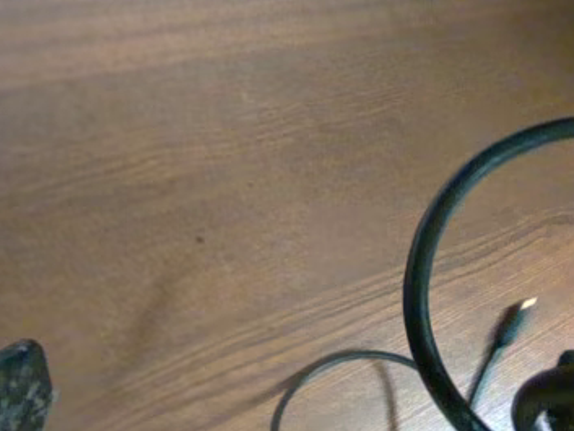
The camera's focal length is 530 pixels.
Query: What distance separates the surface at [158, 69] from the camera?
Result: 45.2 cm.
Query: does the camera sit more than 29 cm from the surface at [290, 308]
Write 1 for yes and 0 for no.
Result: 1
Query: From where this photo was taken, how far away is the surface at [243, 182]?
Result: 42.8 cm.
Query: Camera distance of the surface at [226, 111]?
Result: 45.4 cm.
Query: Quick one: depth of the surface at [262, 171]?
Result: 43.8 cm.
